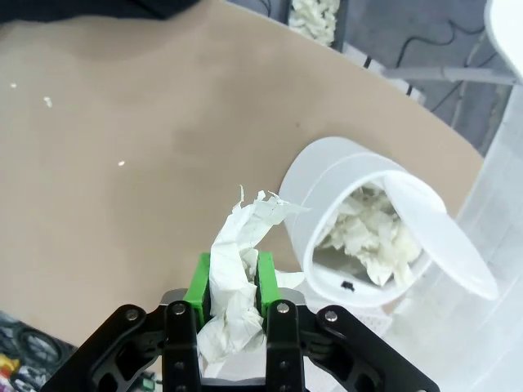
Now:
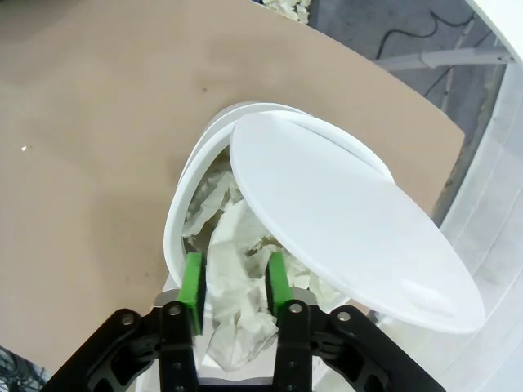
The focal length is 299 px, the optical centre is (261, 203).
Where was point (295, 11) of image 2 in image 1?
[323, 17]
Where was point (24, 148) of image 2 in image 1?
[121, 163]
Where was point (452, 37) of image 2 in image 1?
[468, 45]
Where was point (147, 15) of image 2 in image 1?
[250, 55]
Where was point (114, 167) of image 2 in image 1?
[216, 184]
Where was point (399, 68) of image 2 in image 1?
[420, 78]
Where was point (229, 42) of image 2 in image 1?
[319, 86]
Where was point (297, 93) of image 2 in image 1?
[366, 129]
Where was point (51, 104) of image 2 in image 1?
[155, 125]
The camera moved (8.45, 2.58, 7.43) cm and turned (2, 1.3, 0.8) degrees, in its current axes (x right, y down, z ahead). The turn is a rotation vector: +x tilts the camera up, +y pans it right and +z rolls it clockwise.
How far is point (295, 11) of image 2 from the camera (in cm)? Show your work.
Same point in image 1: (323, 17)
Lens distortion: too large to triangulate
Estimated depth ≈ 94.5 cm
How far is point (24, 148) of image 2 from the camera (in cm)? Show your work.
Same point in image 1: (121, 163)
Lens distortion: too large to triangulate
Estimated depth ≈ 24.3 cm
